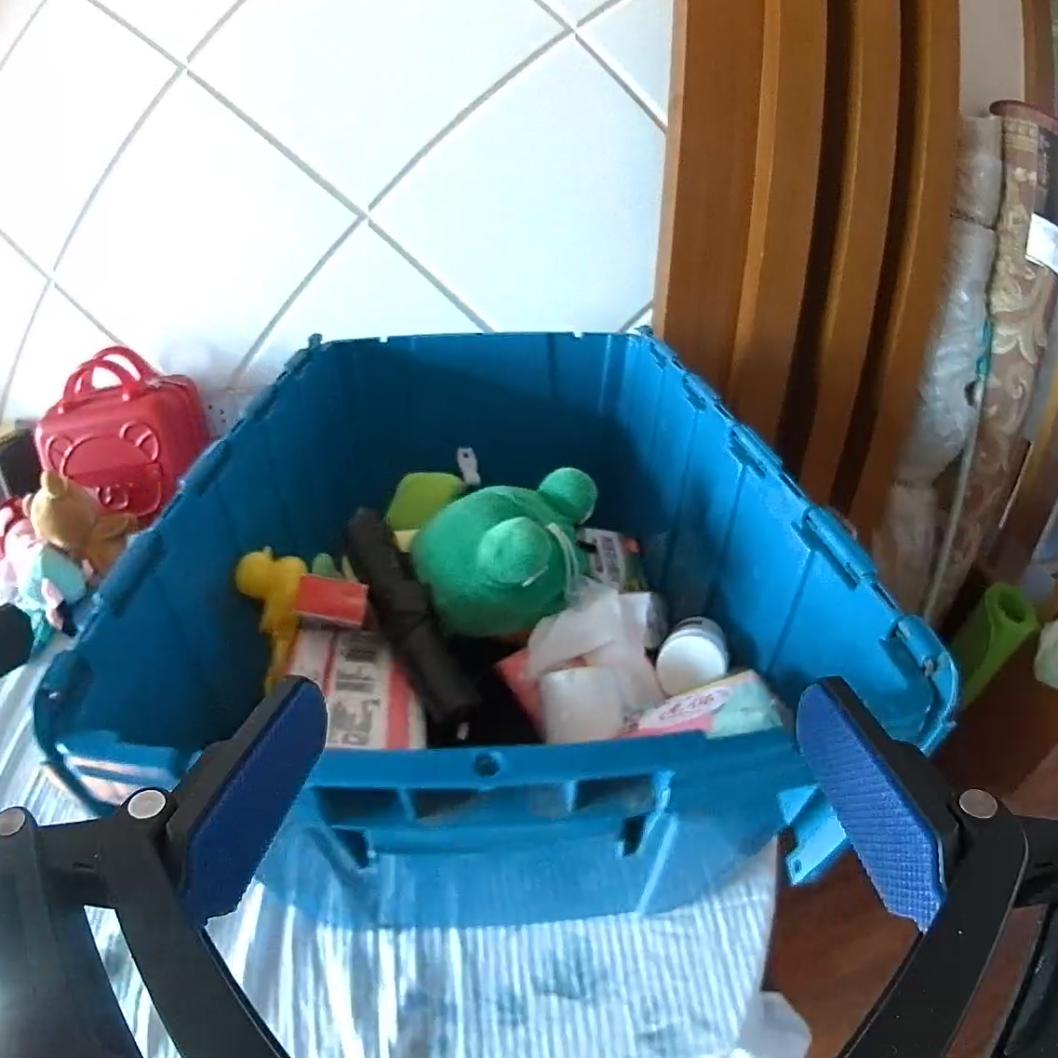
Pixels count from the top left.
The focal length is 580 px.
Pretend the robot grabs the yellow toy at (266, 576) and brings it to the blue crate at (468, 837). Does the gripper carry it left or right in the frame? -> Right
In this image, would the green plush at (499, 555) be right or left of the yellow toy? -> Right
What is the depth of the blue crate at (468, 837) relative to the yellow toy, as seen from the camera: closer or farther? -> Closer
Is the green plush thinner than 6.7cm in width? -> No
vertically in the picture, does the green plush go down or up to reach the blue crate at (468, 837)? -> Down
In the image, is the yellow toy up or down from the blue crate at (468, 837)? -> Up
